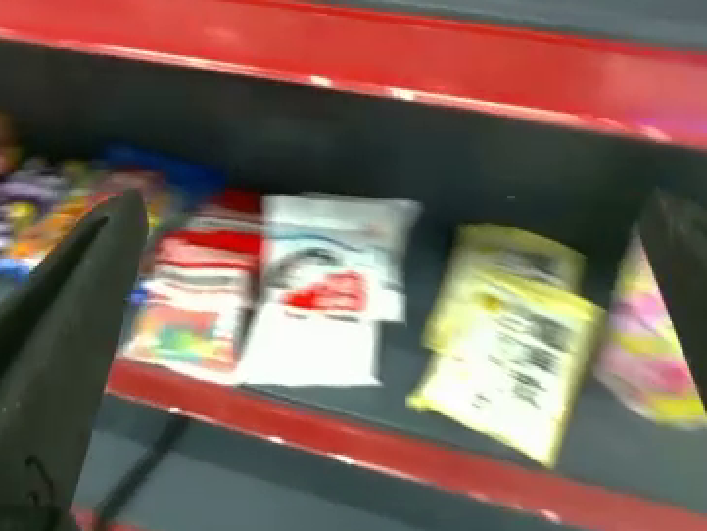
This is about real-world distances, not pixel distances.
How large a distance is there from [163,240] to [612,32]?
0.57 m

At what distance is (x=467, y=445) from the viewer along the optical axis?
23.75 inches

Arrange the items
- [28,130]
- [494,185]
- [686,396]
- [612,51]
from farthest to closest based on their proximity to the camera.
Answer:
[28,130]
[494,185]
[686,396]
[612,51]

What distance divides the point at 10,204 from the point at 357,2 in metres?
0.67

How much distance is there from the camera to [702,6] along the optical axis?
0.30 meters

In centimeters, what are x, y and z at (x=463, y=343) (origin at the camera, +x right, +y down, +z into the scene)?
(11.0, 7.9, 65.1)

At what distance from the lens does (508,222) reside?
779 millimetres

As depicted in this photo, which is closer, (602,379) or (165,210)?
(602,379)

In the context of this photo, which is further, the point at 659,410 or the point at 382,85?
the point at 659,410

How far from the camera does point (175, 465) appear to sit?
39.67 inches

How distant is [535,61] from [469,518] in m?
0.81

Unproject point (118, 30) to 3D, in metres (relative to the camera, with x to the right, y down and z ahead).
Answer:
(-0.130, -0.130, 0.348)

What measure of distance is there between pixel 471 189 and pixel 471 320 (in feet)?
0.56

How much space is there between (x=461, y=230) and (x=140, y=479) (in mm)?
627

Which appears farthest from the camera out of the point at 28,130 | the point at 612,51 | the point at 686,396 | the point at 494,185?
the point at 28,130

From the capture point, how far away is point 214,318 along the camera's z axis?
2.218ft

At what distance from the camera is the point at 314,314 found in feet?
2.19

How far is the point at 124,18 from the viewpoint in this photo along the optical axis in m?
0.34

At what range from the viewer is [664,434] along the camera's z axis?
0.62 m

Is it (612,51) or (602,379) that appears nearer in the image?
(612,51)

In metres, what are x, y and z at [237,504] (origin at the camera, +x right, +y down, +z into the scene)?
(-0.172, 0.356, 0.971)

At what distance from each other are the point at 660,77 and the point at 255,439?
88.0 centimetres

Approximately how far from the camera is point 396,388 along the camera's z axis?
642 millimetres
